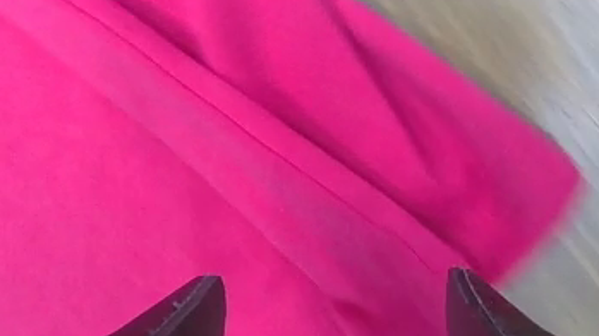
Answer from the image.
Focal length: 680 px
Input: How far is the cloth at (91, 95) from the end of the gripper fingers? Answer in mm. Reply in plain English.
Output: 100 mm away.
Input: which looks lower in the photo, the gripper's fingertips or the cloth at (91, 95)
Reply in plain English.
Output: In the photo, the gripper's fingertips appear lower than the cloth at (91, 95).
